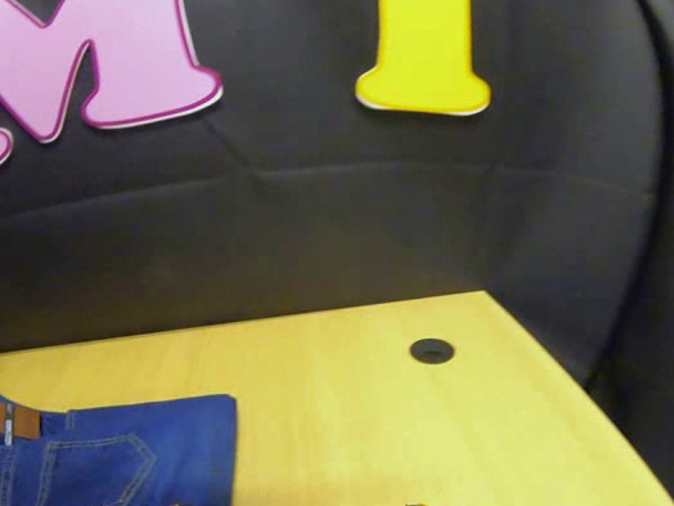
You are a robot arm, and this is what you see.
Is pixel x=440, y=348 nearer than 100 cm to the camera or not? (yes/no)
yes
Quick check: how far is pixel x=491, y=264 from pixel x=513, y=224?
about 8.2 cm
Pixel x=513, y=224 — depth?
about 58.1 cm
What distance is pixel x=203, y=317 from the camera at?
about 56.7 cm
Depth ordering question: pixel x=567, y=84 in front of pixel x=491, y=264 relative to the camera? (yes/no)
yes
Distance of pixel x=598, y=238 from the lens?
about 60.8 cm
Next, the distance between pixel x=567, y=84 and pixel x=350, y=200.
about 37.9 cm
